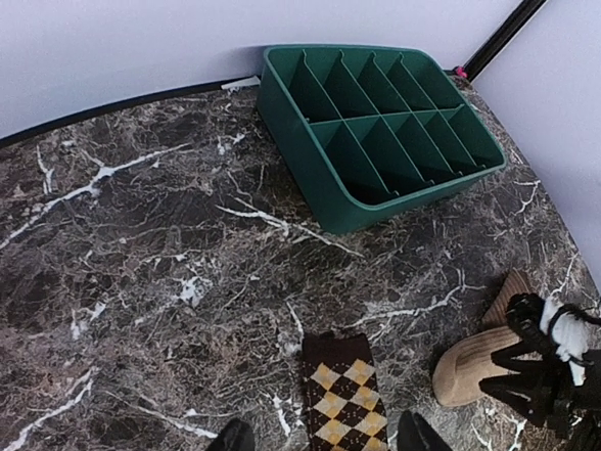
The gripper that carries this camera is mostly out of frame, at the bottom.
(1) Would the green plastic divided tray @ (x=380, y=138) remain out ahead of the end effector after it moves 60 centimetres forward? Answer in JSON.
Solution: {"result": false}
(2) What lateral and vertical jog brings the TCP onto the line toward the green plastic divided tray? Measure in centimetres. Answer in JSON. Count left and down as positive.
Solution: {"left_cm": -7.5, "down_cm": -3.8}
